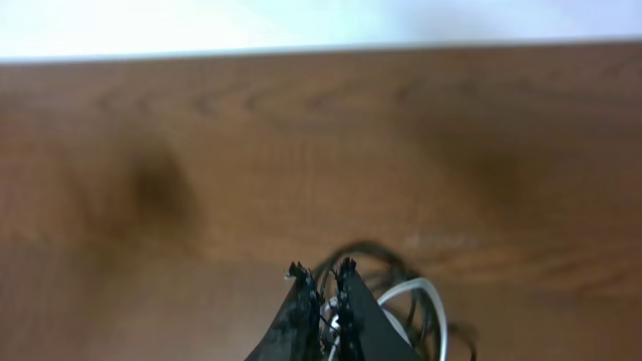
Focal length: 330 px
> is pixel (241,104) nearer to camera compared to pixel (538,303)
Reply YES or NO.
NO
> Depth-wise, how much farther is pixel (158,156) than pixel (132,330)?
9.4 centimeters
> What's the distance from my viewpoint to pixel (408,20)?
47.8 centimeters
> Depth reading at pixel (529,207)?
39.8 centimeters
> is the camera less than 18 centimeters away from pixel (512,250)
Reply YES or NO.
NO
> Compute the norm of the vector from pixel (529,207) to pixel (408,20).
30.7 centimeters
